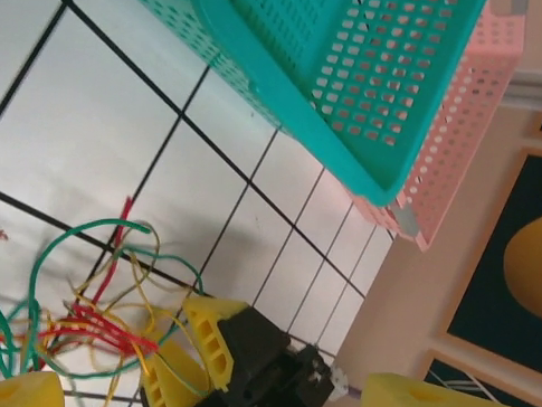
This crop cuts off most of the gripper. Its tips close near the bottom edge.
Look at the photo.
Lining the jaws up with the teal basket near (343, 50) requires a translation of 109 millimeters to the right and 45 millimeters up.
In the gripper's forward direction, the gap from the tips to the teal basket measures 318 millimeters.
